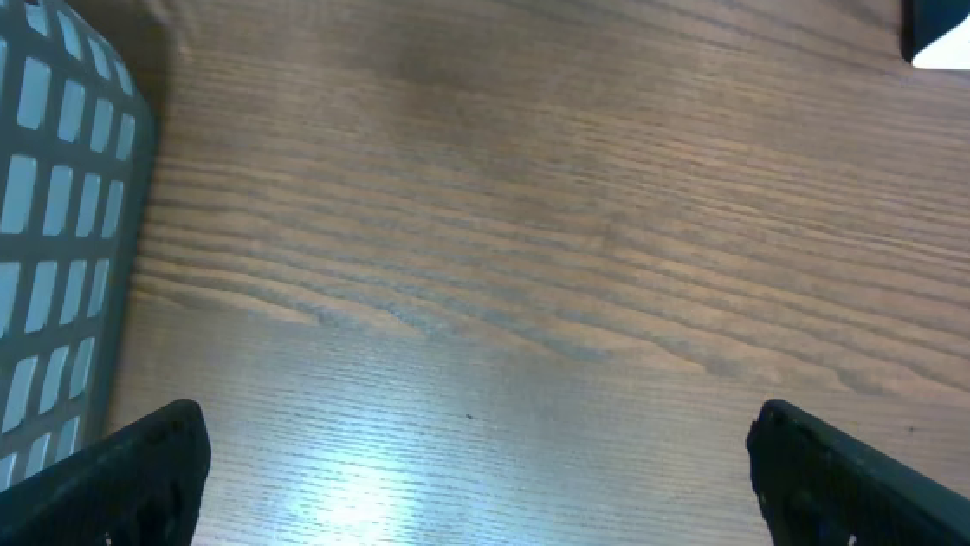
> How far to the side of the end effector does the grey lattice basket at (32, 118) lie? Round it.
15 cm to the left or so.
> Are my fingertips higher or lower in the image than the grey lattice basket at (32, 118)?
The fingertips are lower in the image.
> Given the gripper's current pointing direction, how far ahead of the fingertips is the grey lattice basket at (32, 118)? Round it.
The grey lattice basket at (32, 118): 12 cm.
